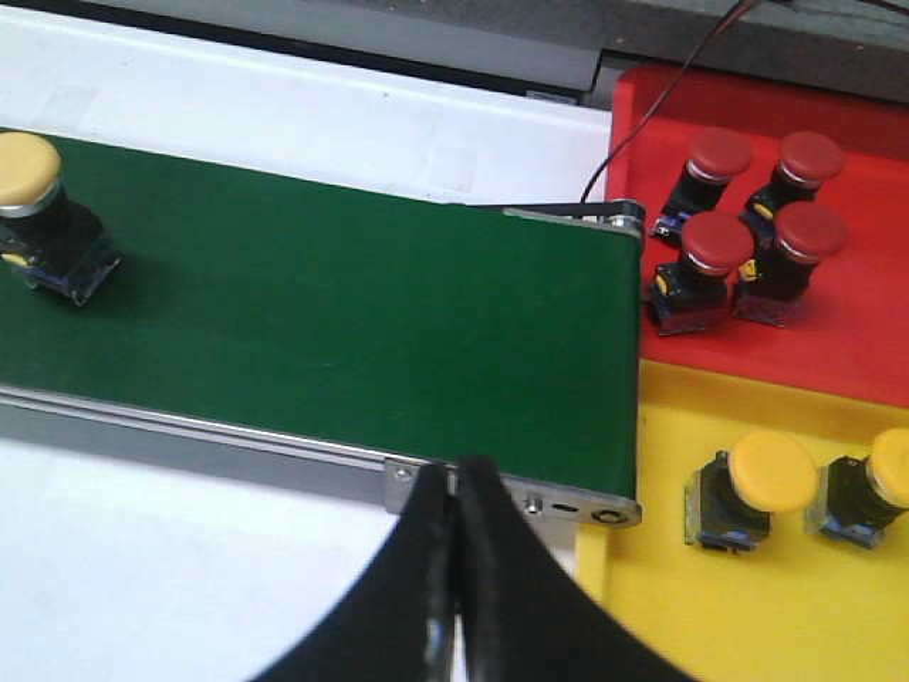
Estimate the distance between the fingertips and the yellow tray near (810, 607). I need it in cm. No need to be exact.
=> 30 centimeters
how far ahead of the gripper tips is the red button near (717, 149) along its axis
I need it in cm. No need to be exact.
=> 32 centimeters
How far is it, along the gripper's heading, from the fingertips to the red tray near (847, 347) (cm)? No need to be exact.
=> 30 centimeters
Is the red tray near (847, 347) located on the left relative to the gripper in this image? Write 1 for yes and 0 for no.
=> 0
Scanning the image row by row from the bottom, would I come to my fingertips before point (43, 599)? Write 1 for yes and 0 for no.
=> 0
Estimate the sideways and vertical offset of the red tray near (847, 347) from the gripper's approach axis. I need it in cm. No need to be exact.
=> right: 24 centimeters / down: 9 centimeters
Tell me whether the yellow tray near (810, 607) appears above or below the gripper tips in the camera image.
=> below
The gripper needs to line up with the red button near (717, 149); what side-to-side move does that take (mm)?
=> right: 149 millimeters
